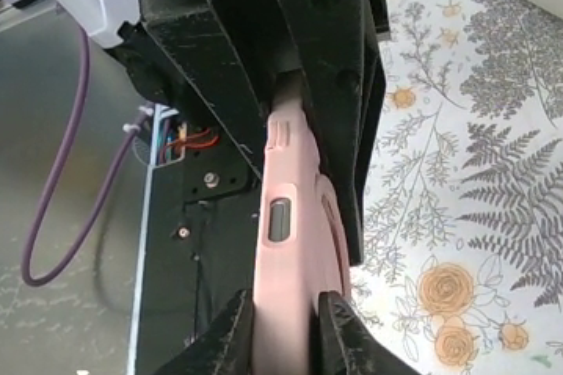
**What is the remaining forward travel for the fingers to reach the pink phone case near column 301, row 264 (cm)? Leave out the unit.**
0.6

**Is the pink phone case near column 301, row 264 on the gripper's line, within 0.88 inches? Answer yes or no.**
yes

